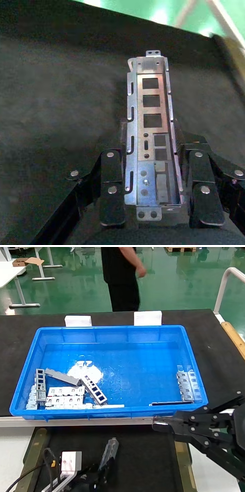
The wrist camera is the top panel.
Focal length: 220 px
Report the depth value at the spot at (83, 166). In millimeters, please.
115 millimeters or so.
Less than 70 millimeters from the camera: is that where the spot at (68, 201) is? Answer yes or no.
No.
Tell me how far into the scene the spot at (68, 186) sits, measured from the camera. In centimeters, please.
About 10.1 centimeters from the camera.
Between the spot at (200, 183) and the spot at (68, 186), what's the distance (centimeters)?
That's roughly 5.9 centimeters.
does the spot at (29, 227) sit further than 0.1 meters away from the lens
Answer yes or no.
No.
